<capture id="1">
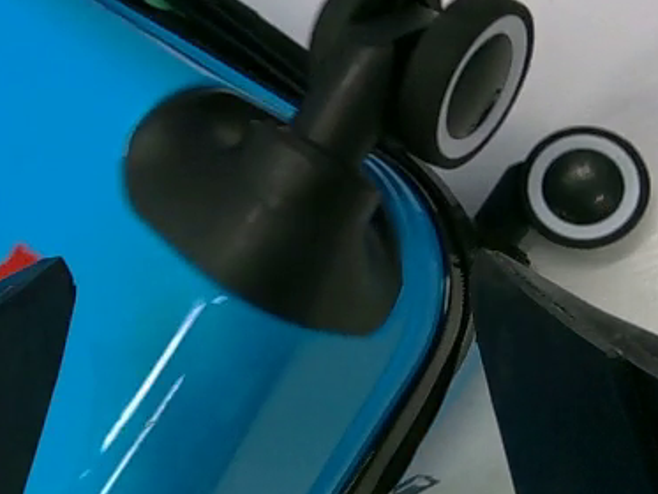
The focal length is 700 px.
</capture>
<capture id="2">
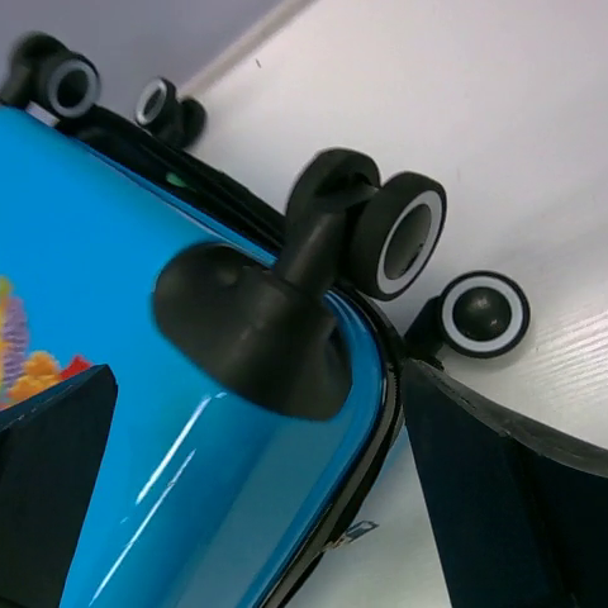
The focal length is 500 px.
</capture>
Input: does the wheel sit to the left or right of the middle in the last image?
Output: right
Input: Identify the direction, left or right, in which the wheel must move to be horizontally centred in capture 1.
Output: left
